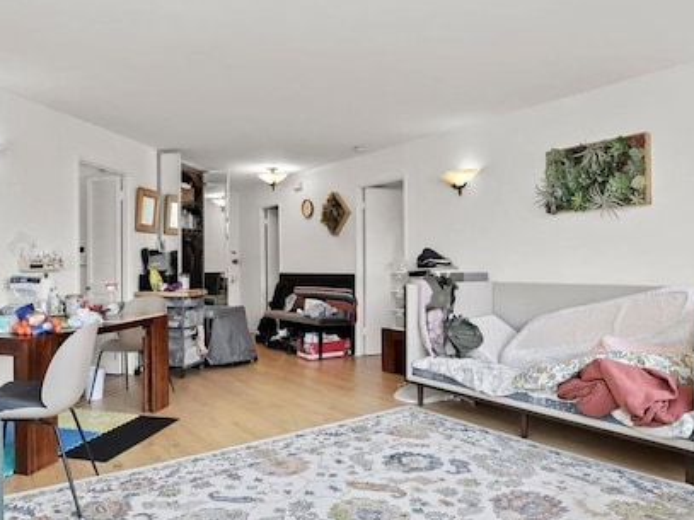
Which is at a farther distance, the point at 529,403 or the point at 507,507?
the point at 529,403

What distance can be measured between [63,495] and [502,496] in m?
2.07

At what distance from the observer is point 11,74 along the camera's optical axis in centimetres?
326

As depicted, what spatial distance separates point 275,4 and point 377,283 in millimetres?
4183

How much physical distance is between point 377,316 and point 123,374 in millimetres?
2948

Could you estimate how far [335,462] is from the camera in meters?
2.86

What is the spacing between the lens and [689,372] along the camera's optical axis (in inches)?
116

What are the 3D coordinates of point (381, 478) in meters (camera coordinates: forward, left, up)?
(2.68, -0.16, -1.11)

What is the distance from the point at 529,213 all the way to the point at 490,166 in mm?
596

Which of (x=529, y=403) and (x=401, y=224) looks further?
(x=401, y=224)

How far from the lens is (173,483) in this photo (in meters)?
2.54

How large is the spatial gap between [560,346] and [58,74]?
3889 millimetres

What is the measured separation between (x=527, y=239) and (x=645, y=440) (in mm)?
1947

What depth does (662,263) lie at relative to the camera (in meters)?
3.70

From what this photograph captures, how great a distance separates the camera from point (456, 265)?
16.5ft

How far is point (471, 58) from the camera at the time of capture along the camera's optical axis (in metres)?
3.32

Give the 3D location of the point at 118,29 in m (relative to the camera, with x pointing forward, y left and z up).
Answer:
(2.68, 1.22, 1.22)

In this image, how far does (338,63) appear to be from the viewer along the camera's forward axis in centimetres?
331

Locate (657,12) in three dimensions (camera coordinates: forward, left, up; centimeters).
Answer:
(281, -156, 125)

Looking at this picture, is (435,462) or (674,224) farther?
(674,224)

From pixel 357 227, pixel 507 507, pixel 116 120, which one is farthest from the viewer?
pixel 357 227

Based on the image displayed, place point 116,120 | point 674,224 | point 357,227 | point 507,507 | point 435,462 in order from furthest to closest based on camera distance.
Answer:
point 357,227
point 116,120
point 674,224
point 435,462
point 507,507

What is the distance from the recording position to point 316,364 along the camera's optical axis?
226 inches
